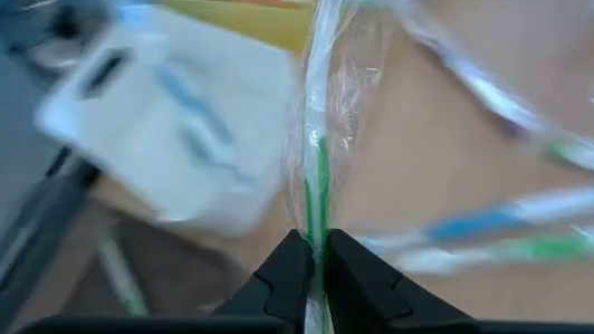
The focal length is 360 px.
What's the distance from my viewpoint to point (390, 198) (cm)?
Approx. 27.1 cm
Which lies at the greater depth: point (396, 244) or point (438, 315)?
Point (396, 244)
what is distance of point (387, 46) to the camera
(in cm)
Approx. 33.1 cm
